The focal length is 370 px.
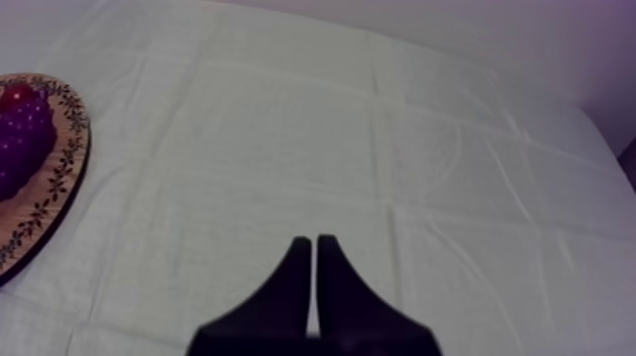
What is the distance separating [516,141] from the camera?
0.493m

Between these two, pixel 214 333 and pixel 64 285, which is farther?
pixel 64 285

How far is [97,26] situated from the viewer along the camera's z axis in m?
0.462

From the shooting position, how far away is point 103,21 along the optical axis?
0.473 metres

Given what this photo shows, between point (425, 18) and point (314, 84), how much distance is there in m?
0.279

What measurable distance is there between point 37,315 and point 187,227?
5.91 inches

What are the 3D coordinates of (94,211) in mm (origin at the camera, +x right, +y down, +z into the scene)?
(-204, 28, 273)

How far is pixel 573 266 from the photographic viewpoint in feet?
1.170

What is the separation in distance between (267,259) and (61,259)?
174 mm

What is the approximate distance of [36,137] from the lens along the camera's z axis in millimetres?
262

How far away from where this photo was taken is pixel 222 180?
0.331 m

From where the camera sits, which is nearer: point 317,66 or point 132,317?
point 132,317

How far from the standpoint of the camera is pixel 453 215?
36.7 centimetres

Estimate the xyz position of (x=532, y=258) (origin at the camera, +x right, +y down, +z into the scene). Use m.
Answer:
(0.221, 0.086, 0.349)

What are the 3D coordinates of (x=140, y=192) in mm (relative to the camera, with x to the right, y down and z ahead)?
(-169, 12, 300)

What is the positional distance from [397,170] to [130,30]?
441 mm

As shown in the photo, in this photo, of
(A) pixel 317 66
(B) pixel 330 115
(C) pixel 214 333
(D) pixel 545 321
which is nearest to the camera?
(C) pixel 214 333

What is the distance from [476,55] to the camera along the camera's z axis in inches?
24.80

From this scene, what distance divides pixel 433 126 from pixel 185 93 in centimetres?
31.3

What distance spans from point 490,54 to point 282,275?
26.76 inches

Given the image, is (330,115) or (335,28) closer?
(330,115)

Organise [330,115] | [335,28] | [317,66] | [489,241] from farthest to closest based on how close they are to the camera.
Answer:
[335,28]
[317,66]
[330,115]
[489,241]

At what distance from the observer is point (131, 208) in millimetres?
287
